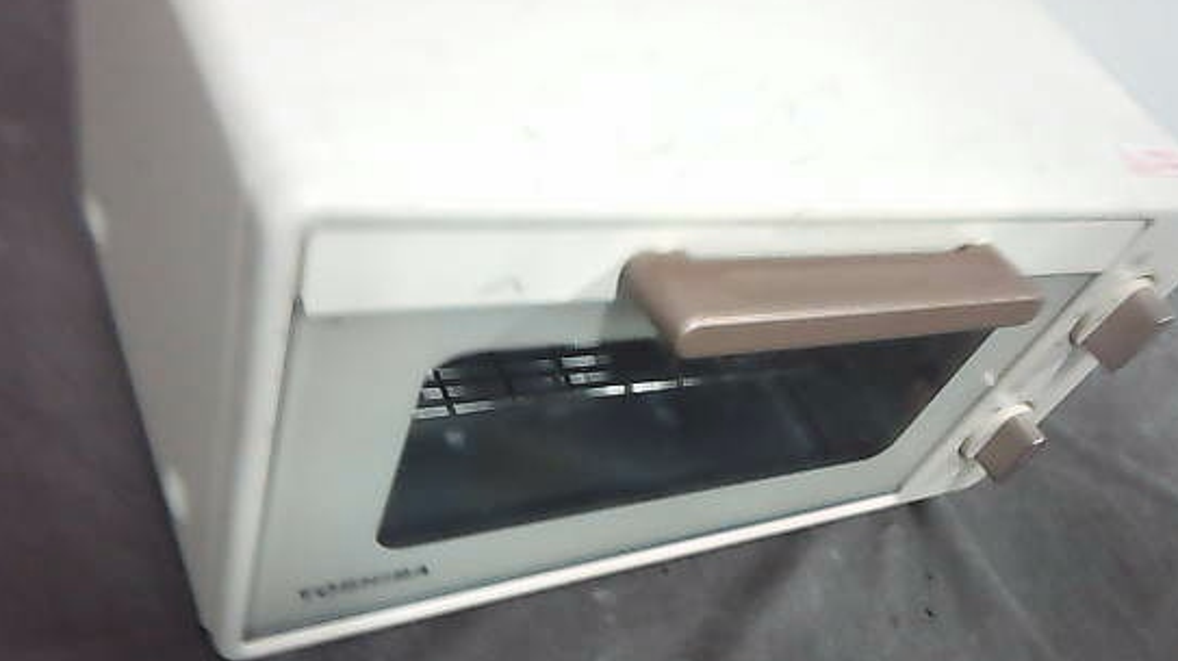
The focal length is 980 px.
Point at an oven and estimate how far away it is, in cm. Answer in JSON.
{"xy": [673, 280], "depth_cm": 22.9}
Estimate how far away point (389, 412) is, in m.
0.24
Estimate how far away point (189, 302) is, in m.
0.24
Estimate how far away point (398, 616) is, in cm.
32.9
